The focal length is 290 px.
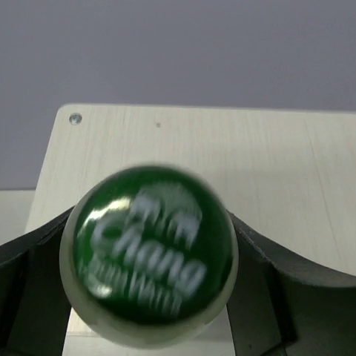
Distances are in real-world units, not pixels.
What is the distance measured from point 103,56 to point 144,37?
0.181 ft

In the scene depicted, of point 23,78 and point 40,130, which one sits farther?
point 40,130

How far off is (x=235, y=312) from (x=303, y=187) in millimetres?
168

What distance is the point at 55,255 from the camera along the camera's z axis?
99mm

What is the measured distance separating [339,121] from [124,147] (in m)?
0.21

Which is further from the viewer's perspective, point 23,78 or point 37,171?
point 37,171

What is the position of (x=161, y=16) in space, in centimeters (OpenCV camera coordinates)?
(-1.7, -16.8, 30.1)

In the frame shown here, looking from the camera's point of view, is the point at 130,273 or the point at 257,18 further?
the point at 257,18

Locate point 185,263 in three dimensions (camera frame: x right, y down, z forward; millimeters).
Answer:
(2, 26, 89)

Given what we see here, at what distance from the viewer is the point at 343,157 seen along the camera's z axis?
0.26 metres

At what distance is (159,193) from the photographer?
97 mm

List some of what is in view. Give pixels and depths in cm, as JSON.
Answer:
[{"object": "green-capped bottle", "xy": [148, 254], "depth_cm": 8.7}]

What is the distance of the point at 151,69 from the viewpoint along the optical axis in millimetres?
358

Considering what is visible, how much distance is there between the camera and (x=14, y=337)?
0.240ft

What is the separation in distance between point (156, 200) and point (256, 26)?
0.972ft

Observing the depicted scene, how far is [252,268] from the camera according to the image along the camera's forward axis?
8.8 cm

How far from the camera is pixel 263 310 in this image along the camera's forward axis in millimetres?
77

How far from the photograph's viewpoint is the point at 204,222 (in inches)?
3.78
